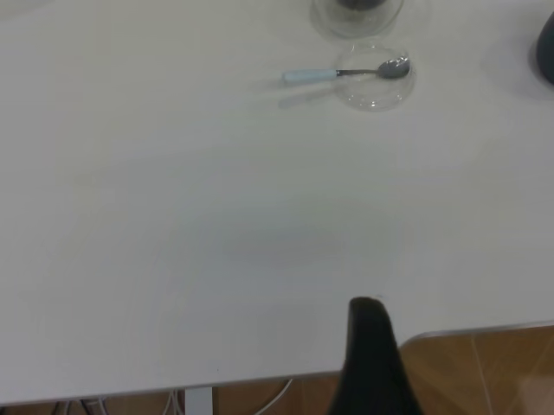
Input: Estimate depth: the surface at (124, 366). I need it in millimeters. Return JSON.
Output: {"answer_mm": 457}
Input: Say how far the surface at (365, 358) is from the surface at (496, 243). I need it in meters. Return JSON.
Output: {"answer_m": 0.428}
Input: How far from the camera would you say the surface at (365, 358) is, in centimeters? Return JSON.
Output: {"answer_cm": 10.6}
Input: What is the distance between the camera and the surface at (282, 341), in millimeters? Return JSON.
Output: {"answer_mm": 462}
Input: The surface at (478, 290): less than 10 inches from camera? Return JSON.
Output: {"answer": false}
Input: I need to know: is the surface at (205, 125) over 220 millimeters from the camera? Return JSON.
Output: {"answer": true}
